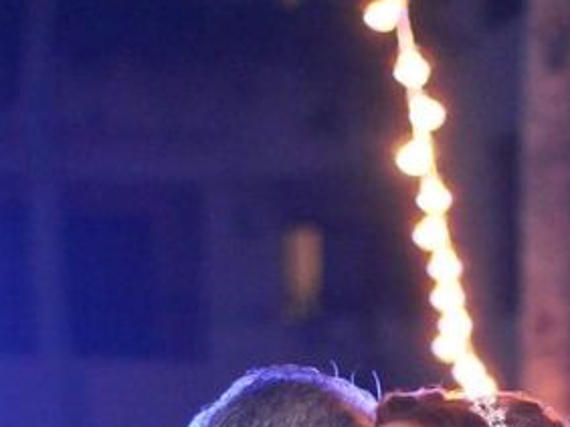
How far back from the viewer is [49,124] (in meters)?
26.1

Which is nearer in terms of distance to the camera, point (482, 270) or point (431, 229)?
point (431, 229)

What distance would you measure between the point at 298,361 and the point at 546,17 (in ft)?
50.4

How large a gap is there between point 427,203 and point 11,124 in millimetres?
19524

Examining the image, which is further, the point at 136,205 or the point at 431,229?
the point at 136,205

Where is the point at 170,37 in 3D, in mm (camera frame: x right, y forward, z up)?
(-1161, 27788, 1787)

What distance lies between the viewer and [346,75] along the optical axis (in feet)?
89.8

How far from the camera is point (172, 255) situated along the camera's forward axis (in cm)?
2820

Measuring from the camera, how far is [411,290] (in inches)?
1063

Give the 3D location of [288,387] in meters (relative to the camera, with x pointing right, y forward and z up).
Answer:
(0.00, 4.24, -0.27)

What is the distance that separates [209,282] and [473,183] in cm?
388

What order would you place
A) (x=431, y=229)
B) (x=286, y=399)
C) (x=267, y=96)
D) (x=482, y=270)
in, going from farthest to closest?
(x=267, y=96), (x=482, y=270), (x=431, y=229), (x=286, y=399)

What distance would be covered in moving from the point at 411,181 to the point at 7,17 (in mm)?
4413

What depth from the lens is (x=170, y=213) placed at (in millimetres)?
28372

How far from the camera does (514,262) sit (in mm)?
25087

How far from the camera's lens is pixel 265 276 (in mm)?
27987

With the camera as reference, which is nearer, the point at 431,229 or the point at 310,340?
the point at 431,229

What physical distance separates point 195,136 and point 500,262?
445 cm

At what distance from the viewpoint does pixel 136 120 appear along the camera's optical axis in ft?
92.5

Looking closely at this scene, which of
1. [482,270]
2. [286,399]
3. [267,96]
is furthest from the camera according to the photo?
[267,96]

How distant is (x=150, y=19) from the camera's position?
90.9 ft

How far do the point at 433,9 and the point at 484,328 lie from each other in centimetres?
325

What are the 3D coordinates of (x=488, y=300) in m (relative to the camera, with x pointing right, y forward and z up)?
(1.84, 24.70, -0.79)
